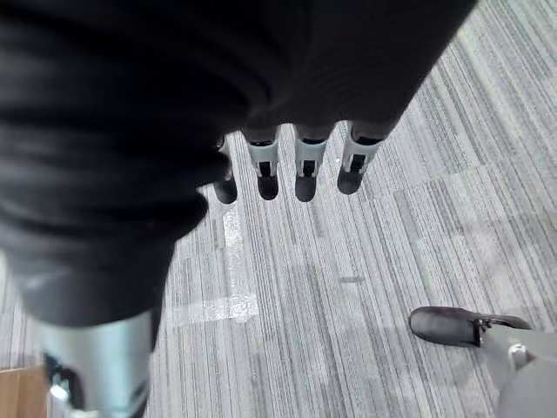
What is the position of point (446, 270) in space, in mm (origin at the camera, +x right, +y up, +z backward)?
(359, -95, -545)

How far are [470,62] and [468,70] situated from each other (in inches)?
0.95

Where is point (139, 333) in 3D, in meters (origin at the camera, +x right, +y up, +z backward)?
(-0.030, -0.026, -0.065)

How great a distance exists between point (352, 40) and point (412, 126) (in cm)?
65.9

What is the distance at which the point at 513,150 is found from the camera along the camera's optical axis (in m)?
0.553

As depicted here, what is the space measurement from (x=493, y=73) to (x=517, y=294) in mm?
479

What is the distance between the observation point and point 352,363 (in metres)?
0.565

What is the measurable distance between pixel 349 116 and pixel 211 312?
670mm

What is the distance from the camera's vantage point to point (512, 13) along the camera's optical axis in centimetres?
62.5

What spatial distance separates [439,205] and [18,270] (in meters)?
0.662

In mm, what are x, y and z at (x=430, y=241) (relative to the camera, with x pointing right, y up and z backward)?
(336, -40, -562)

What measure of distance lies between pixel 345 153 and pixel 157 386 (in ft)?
2.577

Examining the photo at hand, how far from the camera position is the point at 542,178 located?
52.6 centimetres

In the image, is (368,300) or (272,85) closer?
(272,85)

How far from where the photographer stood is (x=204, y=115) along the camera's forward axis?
5.3 centimetres

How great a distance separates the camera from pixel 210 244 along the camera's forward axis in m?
0.752

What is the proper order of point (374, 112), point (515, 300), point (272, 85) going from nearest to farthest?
point (272, 85) → point (374, 112) → point (515, 300)

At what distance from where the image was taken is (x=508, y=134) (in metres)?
0.563

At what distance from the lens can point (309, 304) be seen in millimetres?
620

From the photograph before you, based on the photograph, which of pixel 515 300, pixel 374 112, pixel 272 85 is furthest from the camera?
pixel 515 300

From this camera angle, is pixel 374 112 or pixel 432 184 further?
pixel 432 184

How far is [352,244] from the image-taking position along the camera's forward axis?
62.1 centimetres

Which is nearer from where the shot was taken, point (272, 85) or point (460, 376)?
point (272, 85)
